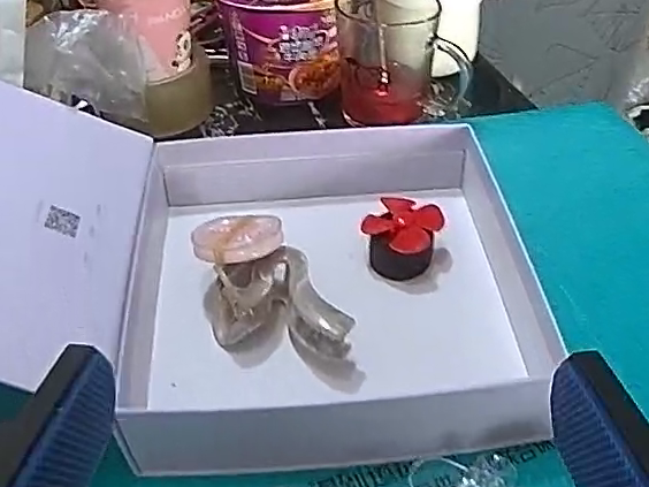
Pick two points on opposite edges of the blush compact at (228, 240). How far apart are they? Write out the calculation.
True size ~ 5.3 cm
Endpoints: (194, 244), (284, 234)
Size in pixels = sqrt((284 - 194)**2 + (244 - 234)**2) = 91 px
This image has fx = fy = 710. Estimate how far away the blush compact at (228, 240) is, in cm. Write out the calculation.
Depth = focal length * true size / size in pixels = 710 * 5.3 / 91 = 41.4 cm
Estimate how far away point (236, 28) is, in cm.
60.2
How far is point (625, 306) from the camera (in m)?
0.417
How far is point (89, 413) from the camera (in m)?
0.102
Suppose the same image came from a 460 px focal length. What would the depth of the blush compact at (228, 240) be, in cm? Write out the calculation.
Depth = focal length * true size / size in pixels = 460 * 5.3 / 91 = 26.8 cm
